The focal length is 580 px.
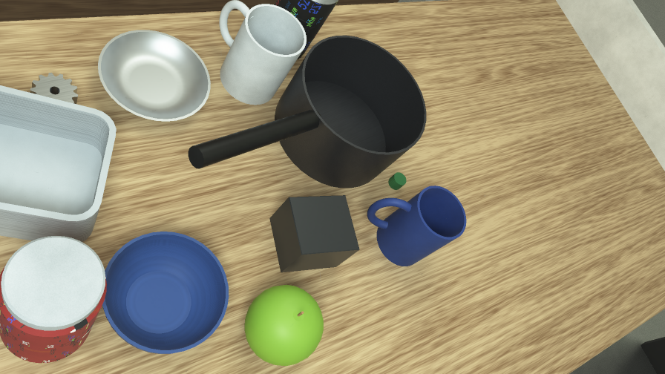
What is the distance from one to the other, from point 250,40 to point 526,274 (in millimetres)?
494

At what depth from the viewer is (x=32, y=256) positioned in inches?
16.97

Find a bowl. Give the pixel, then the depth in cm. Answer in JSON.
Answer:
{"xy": [165, 292], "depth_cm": 58.4}

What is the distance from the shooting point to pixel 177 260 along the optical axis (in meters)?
0.593

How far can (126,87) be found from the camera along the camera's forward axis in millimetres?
666

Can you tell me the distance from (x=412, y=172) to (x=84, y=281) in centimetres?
48.4

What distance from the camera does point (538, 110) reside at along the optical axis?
100.8cm

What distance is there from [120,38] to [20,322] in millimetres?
367

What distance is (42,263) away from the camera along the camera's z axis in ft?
1.418

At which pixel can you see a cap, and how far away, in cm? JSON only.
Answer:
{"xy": [397, 181], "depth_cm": 77.1}

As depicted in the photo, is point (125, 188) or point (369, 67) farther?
point (369, 67)

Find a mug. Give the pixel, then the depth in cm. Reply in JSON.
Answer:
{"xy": [410, 228], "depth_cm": 67.5}

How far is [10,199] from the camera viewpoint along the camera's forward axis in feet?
1.832

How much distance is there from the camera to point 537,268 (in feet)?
2.749

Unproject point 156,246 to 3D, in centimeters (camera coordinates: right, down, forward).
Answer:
(-17.4, 5.9, 57.8)

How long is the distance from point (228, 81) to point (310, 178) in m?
0.157

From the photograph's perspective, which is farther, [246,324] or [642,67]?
[642,67]

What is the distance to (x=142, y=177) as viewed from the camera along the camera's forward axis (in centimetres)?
63.1

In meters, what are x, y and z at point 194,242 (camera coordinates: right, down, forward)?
(-0.136, 0.055, 0.578)

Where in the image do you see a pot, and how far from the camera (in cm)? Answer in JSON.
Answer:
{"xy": [349, 104], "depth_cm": 81.0}

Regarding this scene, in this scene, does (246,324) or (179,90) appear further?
(179,90)
